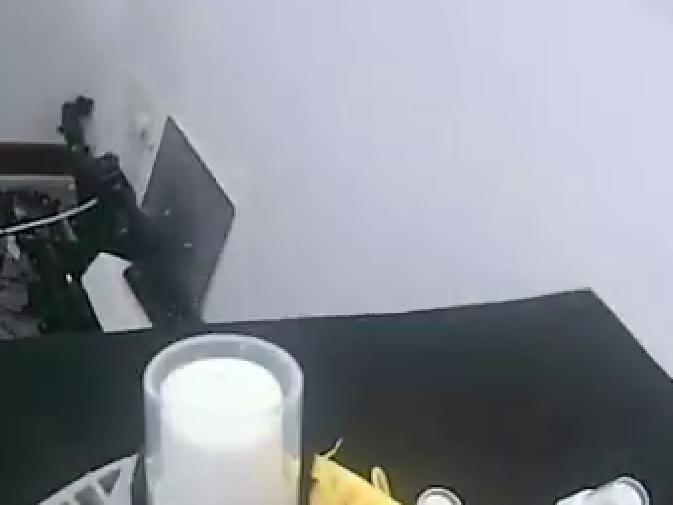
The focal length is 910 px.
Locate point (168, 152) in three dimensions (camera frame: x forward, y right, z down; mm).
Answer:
(1482, -275, -164)

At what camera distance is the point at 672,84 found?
29.49 inches

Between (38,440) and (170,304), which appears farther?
(170,304)

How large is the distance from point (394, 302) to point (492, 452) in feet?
1.392

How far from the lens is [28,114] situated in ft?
6.046

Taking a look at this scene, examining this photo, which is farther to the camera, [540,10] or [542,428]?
[540,10]

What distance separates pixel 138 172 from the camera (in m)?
1.618

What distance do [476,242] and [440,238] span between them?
0.178ft

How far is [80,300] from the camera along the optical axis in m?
1.545

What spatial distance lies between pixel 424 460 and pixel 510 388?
0.123 meters

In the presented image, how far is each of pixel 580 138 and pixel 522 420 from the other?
0.927ft

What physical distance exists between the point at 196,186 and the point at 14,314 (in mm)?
430

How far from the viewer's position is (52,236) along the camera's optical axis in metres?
1.623

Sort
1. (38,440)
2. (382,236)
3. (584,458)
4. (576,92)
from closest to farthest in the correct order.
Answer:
(38,440) < (584,458) < (576,92) < (382,236)

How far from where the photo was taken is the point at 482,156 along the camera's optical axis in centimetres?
91.9

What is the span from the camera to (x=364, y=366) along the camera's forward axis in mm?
656

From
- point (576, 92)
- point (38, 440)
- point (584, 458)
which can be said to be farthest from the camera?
point (576, 92)

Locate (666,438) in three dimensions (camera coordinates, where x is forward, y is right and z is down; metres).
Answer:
(0.703, 0.247, 0.140)

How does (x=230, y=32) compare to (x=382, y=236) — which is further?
(x=230, y=32)

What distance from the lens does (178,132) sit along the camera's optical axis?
4.762 ft

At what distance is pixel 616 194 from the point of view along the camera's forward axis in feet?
2.607

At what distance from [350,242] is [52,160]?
96.6 cm

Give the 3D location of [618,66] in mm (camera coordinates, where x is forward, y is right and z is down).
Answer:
(788, 231, -152)
